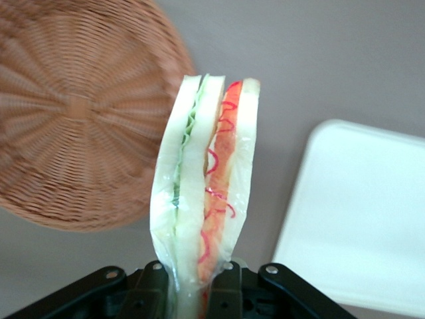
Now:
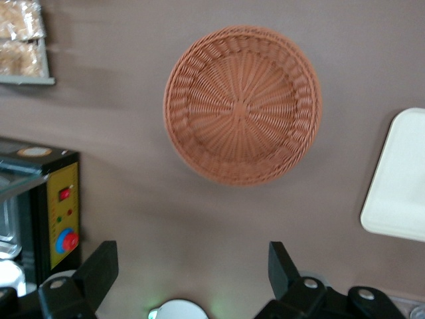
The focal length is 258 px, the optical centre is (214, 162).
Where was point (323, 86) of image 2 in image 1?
hidden
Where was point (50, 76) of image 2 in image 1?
out of view
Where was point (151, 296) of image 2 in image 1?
out of view
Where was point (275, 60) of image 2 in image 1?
[130, 29]
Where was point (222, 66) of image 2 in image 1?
[47, 33]
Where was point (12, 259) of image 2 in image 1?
out of view
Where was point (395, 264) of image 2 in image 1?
out of view
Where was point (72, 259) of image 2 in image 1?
out of view
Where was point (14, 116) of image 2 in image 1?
out of view
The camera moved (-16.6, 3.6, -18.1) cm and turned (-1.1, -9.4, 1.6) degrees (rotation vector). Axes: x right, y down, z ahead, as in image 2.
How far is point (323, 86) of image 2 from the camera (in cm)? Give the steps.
Match in image 1: hidden, so can't triangulate
Estimated depth ≈ 49.7 cm
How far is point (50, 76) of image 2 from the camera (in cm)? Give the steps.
Match in image 1: out of view, so can't triangulate
Estimated depth ≈ 56.7 cm
